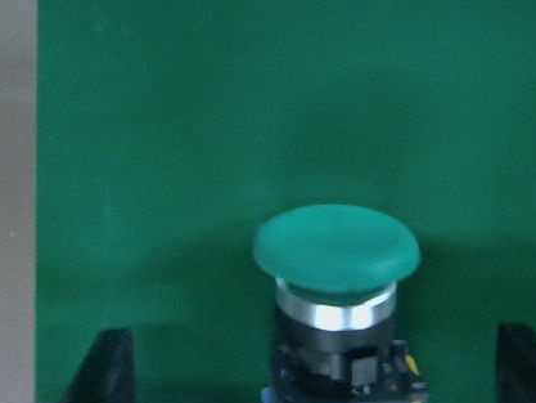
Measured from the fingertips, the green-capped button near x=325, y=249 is 1.6 in away.
